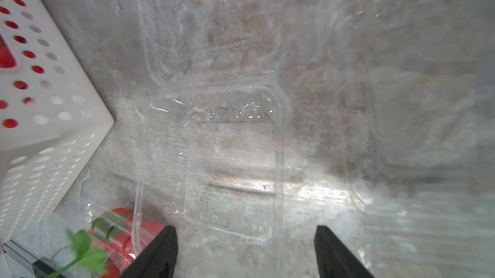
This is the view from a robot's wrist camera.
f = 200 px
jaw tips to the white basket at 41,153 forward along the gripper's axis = 66 mm
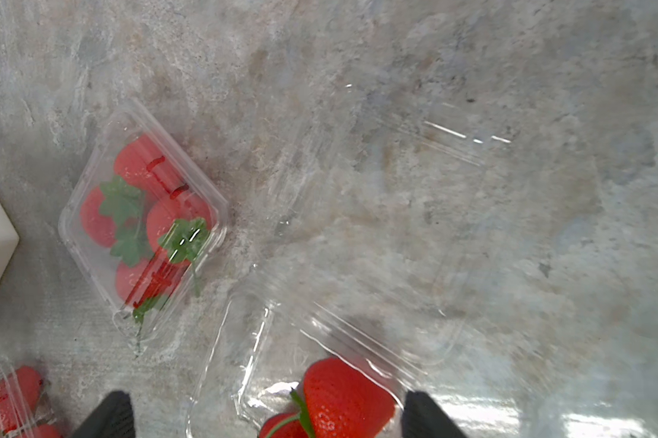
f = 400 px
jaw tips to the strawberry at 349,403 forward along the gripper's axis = 56 mm
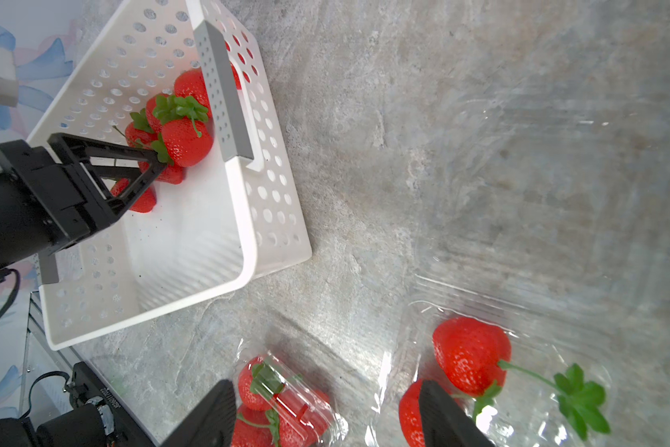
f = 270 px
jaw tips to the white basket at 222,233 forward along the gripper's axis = 182 mm
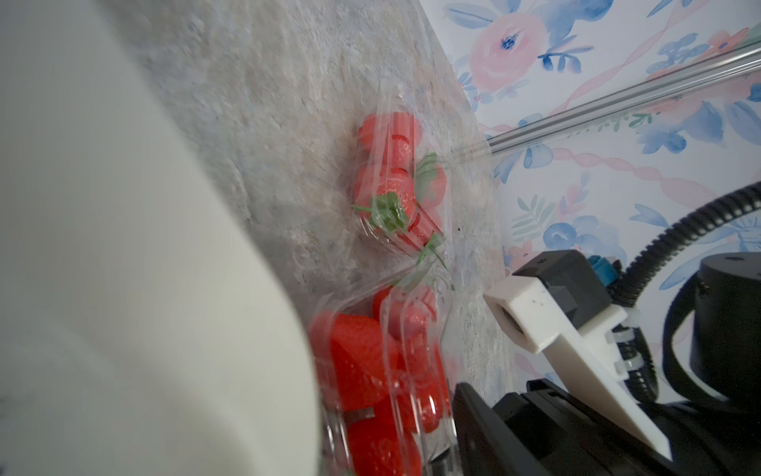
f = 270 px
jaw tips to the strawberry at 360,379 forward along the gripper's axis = 12 mm
